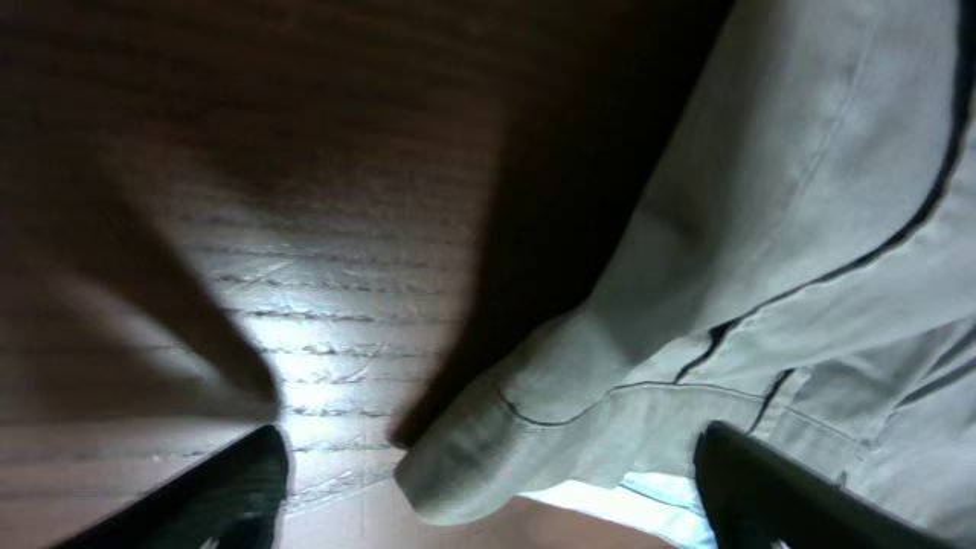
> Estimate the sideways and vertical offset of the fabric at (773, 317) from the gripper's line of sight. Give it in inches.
2.9 inches right, 0.2 inches up
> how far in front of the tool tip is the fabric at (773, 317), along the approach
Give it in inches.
1.5 inches
